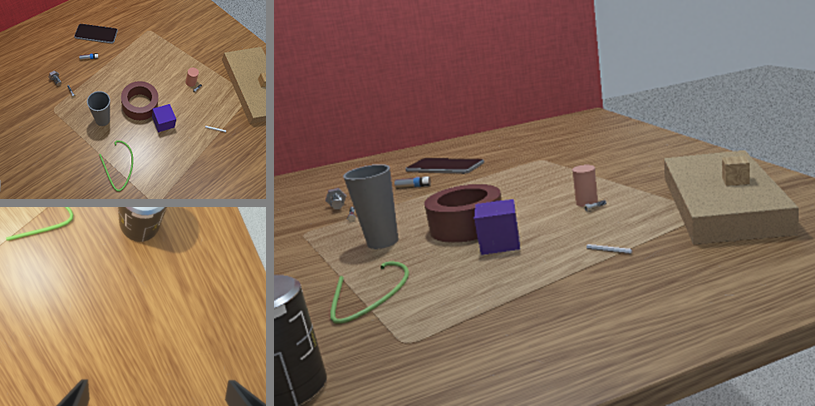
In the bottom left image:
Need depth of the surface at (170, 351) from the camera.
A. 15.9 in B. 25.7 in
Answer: A
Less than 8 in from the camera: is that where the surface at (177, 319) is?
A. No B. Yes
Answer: A
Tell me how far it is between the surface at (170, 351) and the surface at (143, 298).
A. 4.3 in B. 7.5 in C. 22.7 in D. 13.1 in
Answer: A
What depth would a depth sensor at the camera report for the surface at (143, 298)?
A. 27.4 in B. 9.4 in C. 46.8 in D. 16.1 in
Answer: D
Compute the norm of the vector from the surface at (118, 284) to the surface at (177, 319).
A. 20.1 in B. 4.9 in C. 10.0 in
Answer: B
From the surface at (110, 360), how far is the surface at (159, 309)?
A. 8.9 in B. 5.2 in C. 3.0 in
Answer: B
